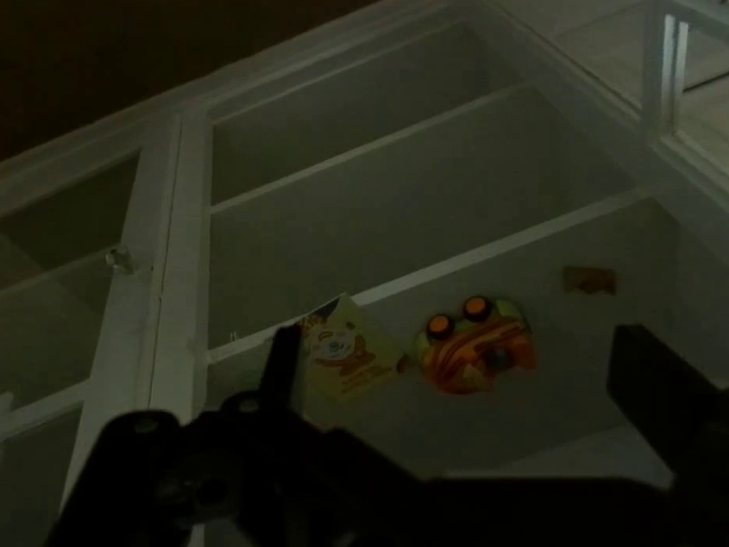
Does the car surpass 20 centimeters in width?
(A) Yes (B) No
(B)
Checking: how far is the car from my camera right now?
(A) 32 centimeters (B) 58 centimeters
(B)
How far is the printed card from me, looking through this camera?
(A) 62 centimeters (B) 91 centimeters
(A)
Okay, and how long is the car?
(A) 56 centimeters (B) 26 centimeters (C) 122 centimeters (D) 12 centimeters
(D)
